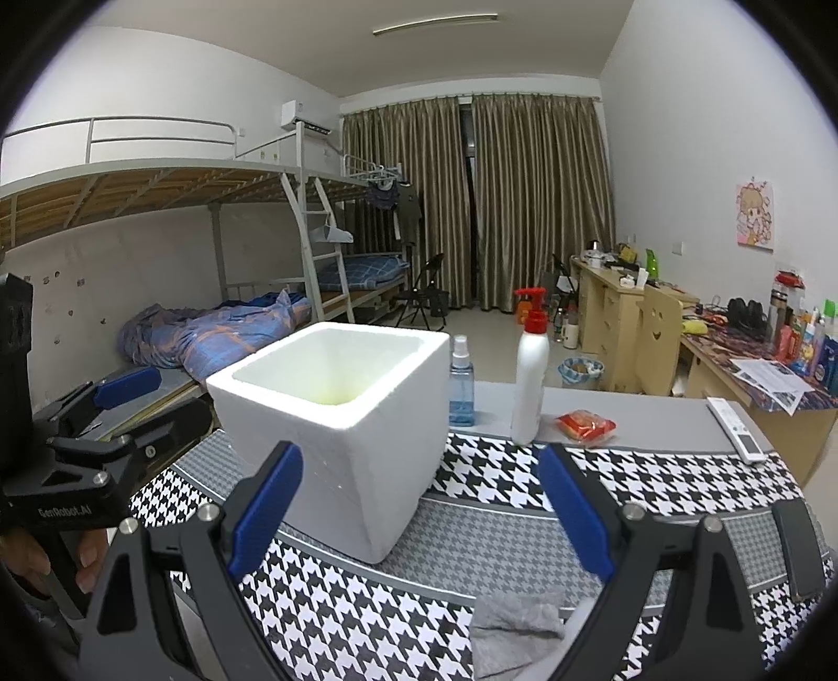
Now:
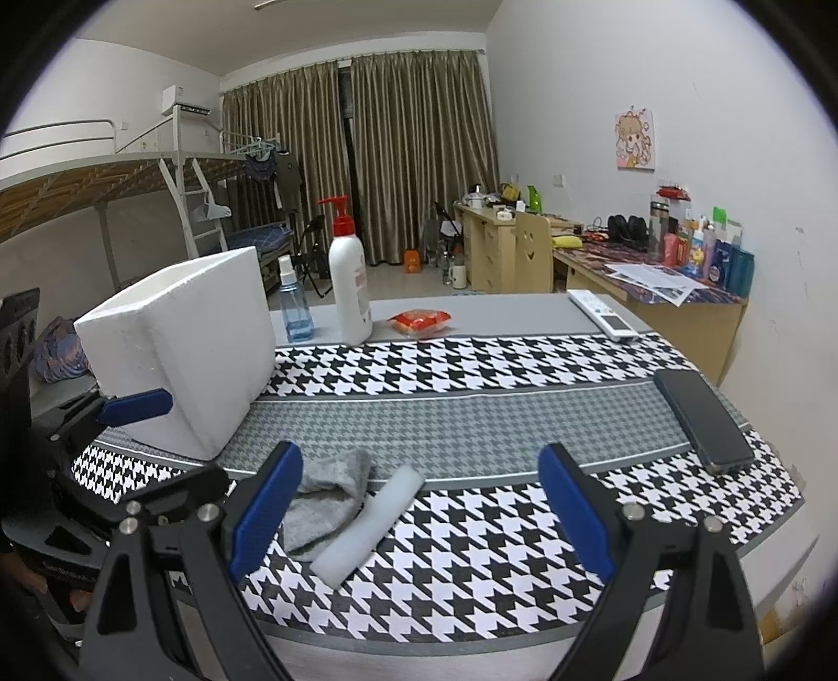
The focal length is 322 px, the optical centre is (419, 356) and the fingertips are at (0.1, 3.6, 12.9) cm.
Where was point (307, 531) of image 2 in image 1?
[502, 661]
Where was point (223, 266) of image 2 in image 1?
[422, 368]
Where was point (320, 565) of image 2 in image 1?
out of view
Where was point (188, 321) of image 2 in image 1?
[388, 436]
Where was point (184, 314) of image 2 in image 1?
[385, 430]
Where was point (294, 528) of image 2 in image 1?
[488, 656]
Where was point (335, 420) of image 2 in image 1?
[515, 537]
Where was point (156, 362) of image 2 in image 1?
[349, 484]
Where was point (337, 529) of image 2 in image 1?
[533, 661]
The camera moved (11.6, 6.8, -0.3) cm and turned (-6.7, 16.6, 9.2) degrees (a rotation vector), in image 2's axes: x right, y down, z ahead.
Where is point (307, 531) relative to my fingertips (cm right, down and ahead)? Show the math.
Match in image 1: (502, 661)
Lens distortion: too large to triangulate
Depth ≈ 17.7 cm
Right of the camera ≈ -7.3 cm
Down from the camera ≈ 11.3 cm
Offset = (right, down, depth) - fingertips = (-7.3, 11.3, 17.7) - (0.1, 3.6, 12.9) = (-7.4, 7.7, 4.8) cm
Would closing now pinch that exact spot? no
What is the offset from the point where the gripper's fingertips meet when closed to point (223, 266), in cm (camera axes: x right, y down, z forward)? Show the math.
Match in image 1: (422, 368)
Lens distortion: too large to triangulate
Depth ≈ 26.0 cm
Right of the camera ≈ -18.8 cm
Down from the camera ≈ -8.7 cm
Offset = (right, down, depth) - fingertips = (-18.8, -8.7, 26.0) - (0.1, 3.6, 12.9) = (-18.9, -12.3, 13.1) cm
Would closing now pinch that exact spot? no
